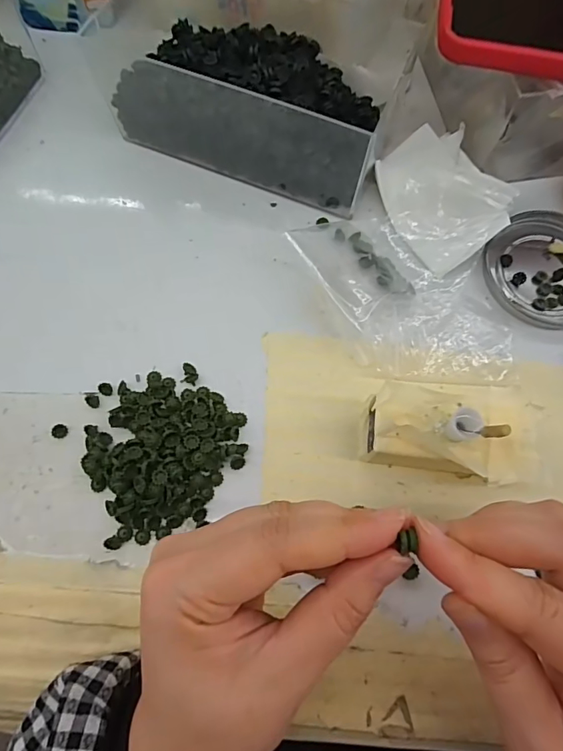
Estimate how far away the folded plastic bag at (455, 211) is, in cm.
28.8
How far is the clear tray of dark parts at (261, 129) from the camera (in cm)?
29.3
